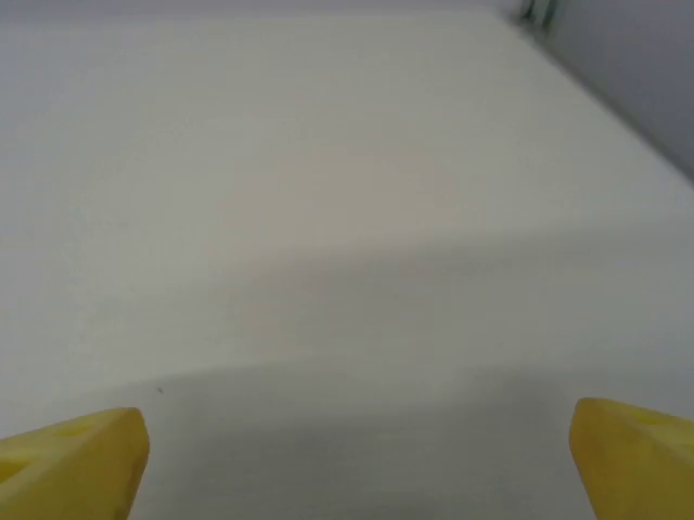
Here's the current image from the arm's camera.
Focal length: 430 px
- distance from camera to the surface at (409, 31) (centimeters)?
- Roughly 33.9 centimeters.
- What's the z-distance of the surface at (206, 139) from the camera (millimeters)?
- The camera is 234 millimeters from the surface at (206, 139).
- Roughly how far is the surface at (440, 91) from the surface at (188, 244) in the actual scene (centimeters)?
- That's roughly 19.0 centimeters.
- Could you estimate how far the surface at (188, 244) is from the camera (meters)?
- About 0.182 meters.
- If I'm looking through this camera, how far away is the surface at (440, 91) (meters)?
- Its depth is about 0.276 meters.
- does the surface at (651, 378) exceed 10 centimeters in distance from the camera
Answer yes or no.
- yes
